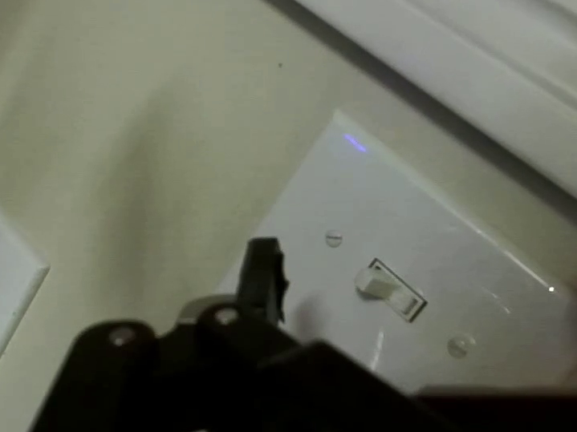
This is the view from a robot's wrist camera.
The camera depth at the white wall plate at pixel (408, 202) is 0.210 m.
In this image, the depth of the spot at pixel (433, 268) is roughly 0.206 m.
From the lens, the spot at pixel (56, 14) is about 0.304 m away.
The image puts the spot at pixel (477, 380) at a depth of 0.198 m.
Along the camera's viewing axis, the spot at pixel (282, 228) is 0.237 m out.
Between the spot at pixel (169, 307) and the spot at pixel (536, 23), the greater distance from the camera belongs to the spot at pixel (169, 307).
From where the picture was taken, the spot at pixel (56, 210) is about 0.303 m away.
